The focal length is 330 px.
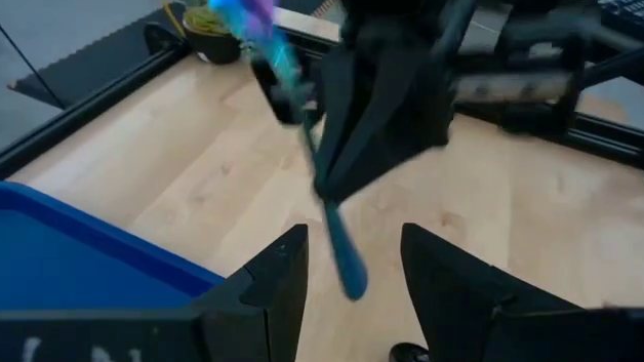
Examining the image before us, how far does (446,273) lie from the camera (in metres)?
0.074

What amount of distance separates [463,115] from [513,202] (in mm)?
171

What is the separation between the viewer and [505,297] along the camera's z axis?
2.35 inches

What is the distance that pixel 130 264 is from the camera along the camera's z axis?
0.310 meters

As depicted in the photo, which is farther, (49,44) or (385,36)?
(49,44)

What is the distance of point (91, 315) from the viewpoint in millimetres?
35

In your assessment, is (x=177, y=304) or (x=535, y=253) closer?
(x=177, y=304)

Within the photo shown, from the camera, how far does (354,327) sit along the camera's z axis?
0.293 m

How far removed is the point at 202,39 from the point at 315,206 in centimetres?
32.7

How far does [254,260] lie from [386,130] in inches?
4.02

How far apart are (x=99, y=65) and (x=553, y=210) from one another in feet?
7.568

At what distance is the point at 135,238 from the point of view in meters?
0.307

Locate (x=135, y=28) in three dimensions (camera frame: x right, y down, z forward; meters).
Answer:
(-1.251, -1.027, 2.231)

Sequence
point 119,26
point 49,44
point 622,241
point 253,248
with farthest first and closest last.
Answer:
point 119,26 > point 49,44 > point 622,241 > point 253,248

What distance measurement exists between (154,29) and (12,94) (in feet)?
5.943

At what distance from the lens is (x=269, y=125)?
0.460 m

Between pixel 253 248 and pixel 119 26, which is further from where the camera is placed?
pixel 119 26

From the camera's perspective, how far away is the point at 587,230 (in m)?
0.385

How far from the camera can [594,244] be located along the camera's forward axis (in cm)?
37.3

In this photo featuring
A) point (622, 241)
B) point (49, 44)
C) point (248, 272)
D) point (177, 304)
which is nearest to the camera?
point (248, 272)

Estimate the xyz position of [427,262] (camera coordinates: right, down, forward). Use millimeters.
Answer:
(27, 21, 85)

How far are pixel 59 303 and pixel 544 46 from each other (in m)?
0.388

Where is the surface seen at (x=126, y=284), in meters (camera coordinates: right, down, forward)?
(-0.177, 0.094, 0.300)
